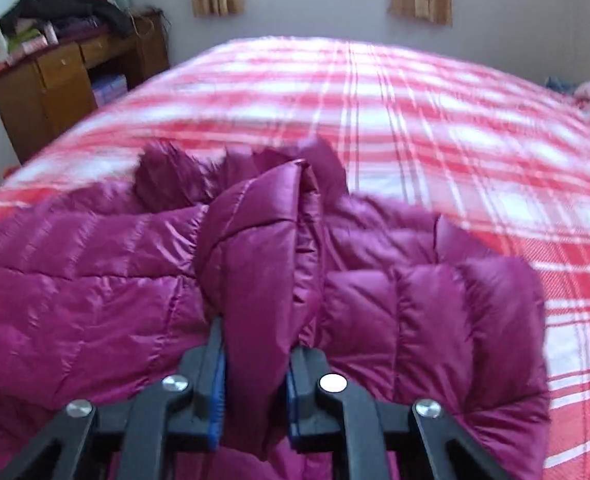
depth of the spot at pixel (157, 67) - 179 centimetres
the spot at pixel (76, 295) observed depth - 16 centimetres
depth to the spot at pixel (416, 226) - 23 centimetres
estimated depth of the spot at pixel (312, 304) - 11 centimetres
